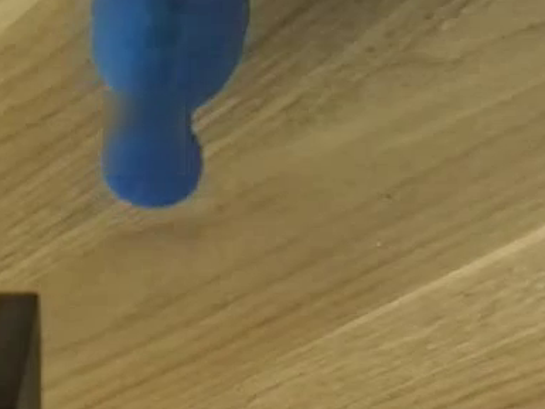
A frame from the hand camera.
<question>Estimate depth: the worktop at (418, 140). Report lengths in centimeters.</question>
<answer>30.8 centimeters</answer>
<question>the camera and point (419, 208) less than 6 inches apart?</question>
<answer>No</answer>
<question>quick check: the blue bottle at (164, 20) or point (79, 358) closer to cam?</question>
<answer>The blue bottle at (164, 20)</answer>
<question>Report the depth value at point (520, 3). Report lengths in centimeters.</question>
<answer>27.9 centimeters</answer>
